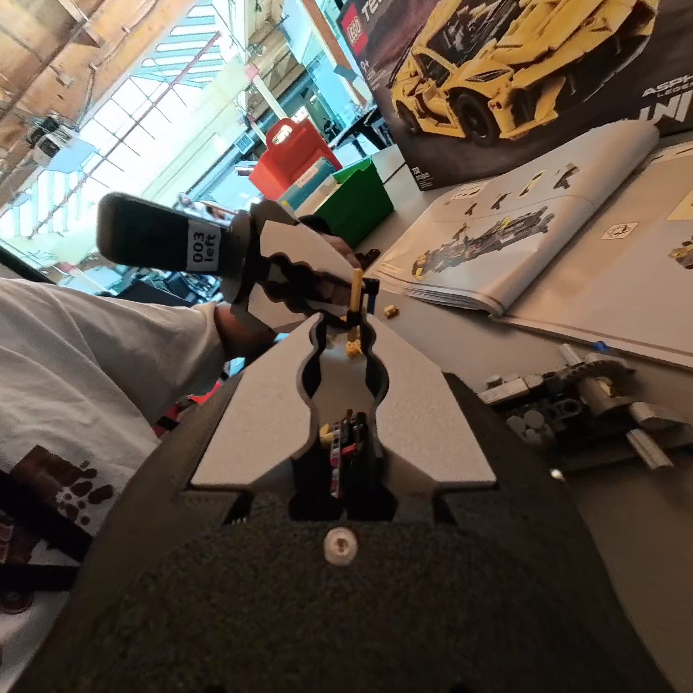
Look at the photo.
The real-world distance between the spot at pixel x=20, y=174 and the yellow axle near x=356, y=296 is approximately 5683 mm.
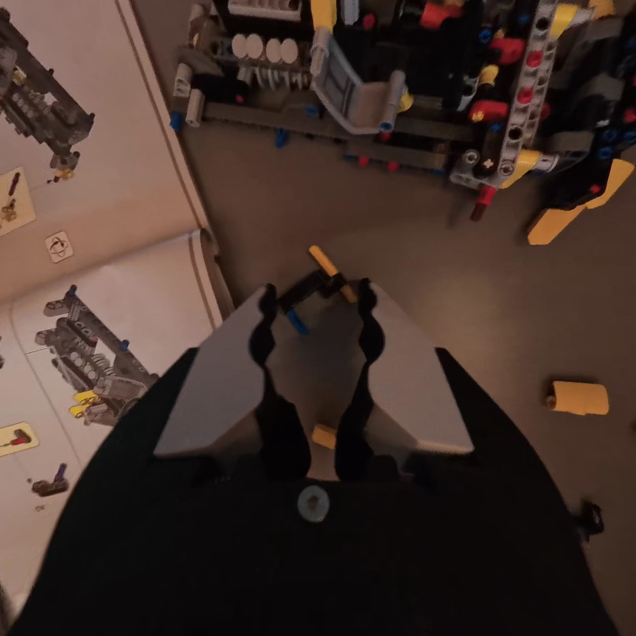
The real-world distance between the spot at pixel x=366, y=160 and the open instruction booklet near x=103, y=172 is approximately 159 mm.
